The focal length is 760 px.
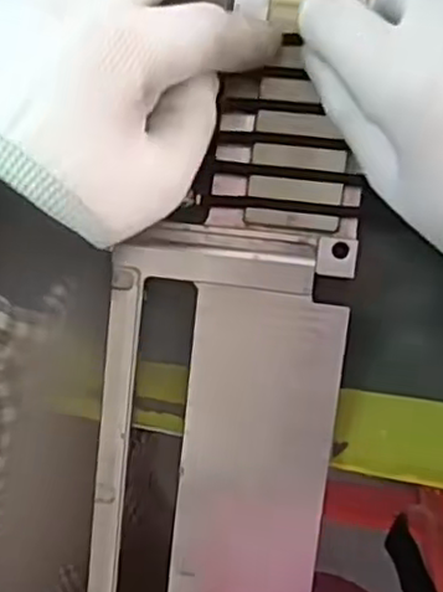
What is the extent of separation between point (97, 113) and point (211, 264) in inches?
3.12

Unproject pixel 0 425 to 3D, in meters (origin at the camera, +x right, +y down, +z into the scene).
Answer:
(-0.072, 0.042, 0.241)

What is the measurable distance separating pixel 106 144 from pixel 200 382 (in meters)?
0.104

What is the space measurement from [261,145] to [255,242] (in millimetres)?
34

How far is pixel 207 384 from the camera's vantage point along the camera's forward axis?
0.925 feet

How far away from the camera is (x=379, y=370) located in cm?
28.2

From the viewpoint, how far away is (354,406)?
28.3cm

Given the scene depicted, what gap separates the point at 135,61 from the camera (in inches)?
8.30

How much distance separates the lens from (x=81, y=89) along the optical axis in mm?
207

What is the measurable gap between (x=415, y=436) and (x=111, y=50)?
0.174m

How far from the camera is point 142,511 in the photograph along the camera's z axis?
0.946 feet

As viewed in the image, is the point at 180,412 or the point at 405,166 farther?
the point at 180,412

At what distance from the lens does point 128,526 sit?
0.948 feet

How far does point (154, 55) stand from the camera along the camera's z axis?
21.4 centimetres

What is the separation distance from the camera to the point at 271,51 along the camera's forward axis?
26.5 cm

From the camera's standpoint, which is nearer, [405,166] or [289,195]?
[405,166]

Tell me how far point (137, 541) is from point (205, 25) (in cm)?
18.8

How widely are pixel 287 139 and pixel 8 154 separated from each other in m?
0.105

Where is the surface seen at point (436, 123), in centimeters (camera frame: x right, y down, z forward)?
(5.7, -4.6, 21.0)

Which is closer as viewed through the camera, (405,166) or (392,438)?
(405,166)

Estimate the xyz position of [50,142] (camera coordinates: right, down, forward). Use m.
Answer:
(-0.047, -0.042, 0.209)
